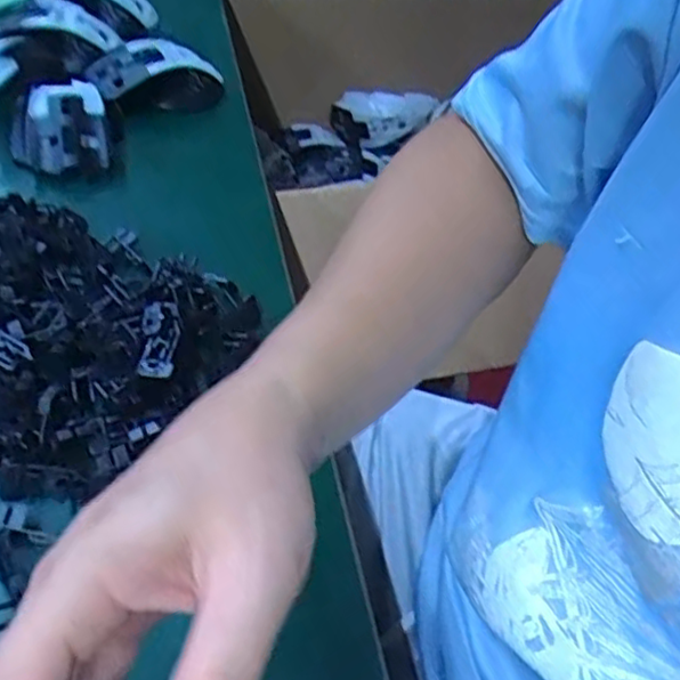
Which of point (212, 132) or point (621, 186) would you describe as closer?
point (621, 186)

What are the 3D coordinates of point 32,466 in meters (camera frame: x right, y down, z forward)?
(-0.158, 0.065, 0.388)

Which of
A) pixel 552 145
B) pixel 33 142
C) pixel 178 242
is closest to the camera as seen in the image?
pixel 552 145

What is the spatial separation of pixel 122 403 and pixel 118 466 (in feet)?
0.117

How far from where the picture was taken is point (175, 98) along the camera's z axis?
25.90 inches

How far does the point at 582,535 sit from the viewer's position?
34.5 cm

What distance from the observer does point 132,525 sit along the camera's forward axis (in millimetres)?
223

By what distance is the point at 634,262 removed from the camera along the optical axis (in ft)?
1.016

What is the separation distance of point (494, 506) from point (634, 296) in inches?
5.27

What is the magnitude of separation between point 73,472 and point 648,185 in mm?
305

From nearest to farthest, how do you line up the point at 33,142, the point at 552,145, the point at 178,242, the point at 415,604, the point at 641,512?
the point at 641,512 < the point at 552,145 < the point at 415,604 < the point at 33,142 < the point at 178,242

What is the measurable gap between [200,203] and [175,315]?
9.54 inches

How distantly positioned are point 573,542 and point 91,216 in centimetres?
40.4

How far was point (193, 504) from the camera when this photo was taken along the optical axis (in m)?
0.228

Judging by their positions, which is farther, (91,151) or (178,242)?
(178,242)

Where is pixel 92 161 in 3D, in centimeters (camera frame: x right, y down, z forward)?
(-18.8, -13.6, 57.7)

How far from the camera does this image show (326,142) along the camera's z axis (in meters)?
0.952

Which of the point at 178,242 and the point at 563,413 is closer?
the point at 563,413

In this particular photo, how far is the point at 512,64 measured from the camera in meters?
0.359

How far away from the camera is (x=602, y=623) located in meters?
0.326

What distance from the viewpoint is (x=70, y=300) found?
462 mm

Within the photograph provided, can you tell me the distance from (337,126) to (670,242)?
0.741 metres

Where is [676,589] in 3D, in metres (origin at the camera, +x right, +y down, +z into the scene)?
(0.128, 0.095, 0.285)
